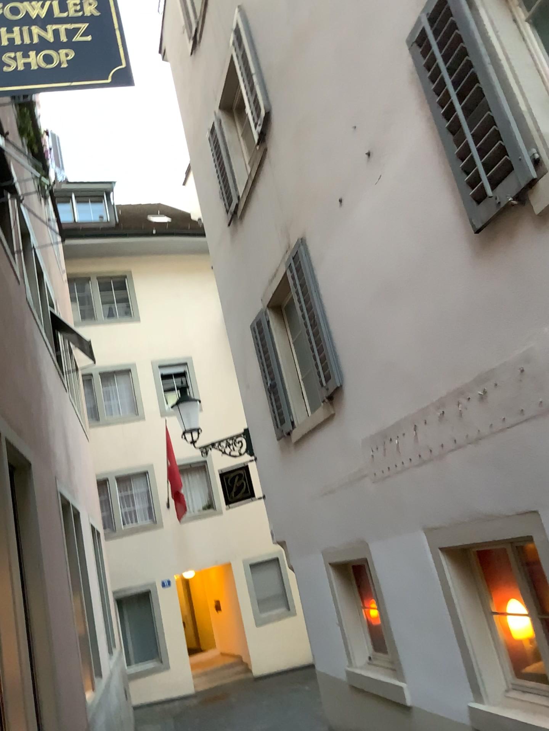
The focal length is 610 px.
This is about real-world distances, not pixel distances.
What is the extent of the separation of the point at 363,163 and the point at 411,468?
7.72 feet

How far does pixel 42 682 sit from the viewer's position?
4.32m

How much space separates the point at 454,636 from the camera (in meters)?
4.28

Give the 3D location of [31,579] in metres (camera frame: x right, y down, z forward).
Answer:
(-1.65, 1.52, 4.16)

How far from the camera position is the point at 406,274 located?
4281mm

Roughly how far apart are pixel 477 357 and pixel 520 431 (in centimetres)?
51

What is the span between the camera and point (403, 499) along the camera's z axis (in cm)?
472

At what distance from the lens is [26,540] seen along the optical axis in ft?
13.4

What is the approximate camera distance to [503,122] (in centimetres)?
308

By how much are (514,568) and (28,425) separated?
3.58 m

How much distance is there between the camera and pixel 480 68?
3197 millimetres

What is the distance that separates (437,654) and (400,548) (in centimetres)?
79

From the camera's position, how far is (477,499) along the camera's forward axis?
3.86 metres

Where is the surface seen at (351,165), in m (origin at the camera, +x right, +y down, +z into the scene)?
(0.63, -1.53, 4.86)

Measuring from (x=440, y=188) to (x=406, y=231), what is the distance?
0.49m

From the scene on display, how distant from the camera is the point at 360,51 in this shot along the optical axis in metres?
4.46

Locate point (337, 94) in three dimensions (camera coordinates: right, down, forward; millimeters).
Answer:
(520, -2135, 4934)
